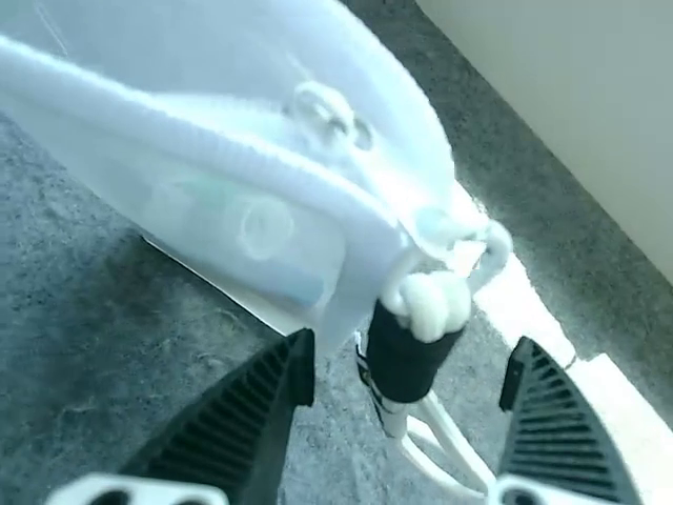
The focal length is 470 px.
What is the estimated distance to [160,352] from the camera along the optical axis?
0.24 m

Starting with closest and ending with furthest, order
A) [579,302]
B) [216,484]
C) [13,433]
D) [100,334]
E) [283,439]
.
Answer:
[216,484] < [283,439] < [13,433] < [100,334] < [579,302]

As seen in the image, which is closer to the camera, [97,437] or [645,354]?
[97,437]

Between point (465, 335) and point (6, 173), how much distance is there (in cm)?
28.1

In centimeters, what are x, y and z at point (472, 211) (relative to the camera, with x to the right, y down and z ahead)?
(9.3, -3.1, 35.7)

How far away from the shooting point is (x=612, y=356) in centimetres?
34.6

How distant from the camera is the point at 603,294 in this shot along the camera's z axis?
14.46 inches

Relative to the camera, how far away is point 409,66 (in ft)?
1.31

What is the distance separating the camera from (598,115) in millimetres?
378

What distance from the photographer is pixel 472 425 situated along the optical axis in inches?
11.19

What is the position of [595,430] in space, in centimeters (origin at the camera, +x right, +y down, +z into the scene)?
(4.5, 3.3, 8.7)

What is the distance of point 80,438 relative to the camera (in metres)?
0.21

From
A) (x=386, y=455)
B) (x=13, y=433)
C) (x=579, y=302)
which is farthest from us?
(x=579, y=302)

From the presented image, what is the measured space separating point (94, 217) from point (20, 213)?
0.03 meters

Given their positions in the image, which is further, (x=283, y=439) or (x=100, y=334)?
(x=100, y=334)

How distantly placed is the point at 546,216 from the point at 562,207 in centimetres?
2.2

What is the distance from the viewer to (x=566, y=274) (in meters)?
0.36

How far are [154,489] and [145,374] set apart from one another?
0.18 m

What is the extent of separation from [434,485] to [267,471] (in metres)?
0.20

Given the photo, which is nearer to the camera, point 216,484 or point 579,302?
point 216,484

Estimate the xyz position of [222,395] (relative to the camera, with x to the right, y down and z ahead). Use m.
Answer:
(-0.026, 0.029, 0.096)

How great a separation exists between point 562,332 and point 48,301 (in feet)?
1.04

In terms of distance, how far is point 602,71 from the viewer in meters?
0.36
